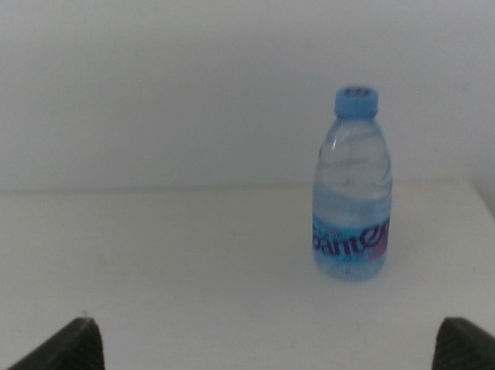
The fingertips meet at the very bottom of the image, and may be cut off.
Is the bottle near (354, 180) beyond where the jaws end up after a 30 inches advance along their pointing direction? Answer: nope
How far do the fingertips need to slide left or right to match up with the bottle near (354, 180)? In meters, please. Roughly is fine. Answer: 0.08 meters right
